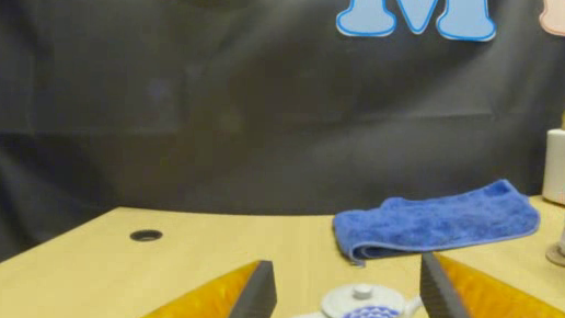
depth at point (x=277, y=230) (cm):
61.4
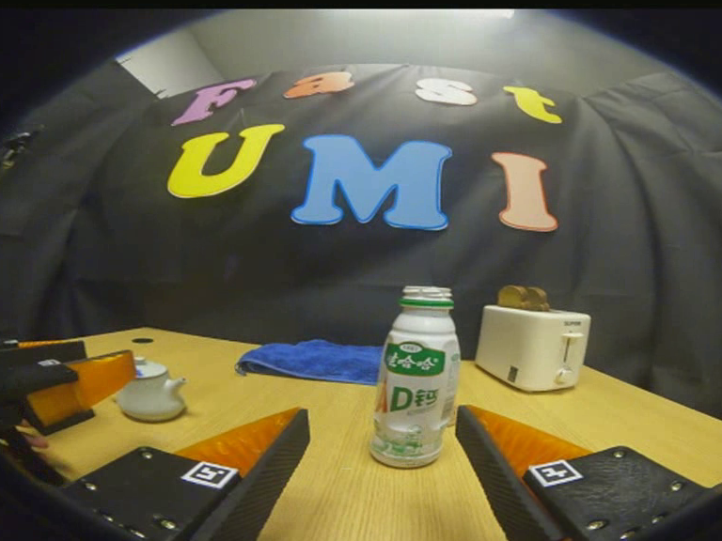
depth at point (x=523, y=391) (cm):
36.9
